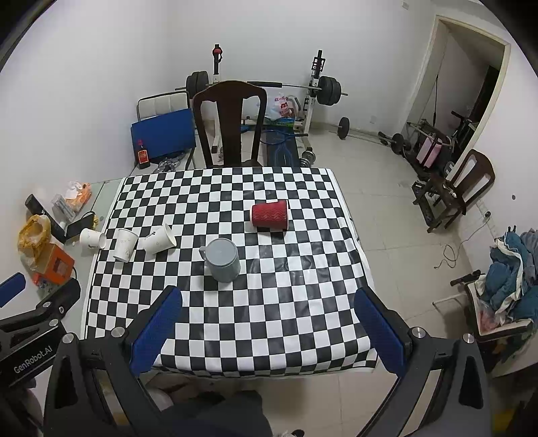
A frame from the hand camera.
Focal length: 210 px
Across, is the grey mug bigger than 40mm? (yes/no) yes
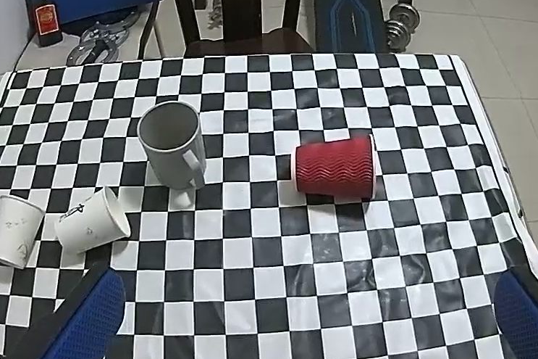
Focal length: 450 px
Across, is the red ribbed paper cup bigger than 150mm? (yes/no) no
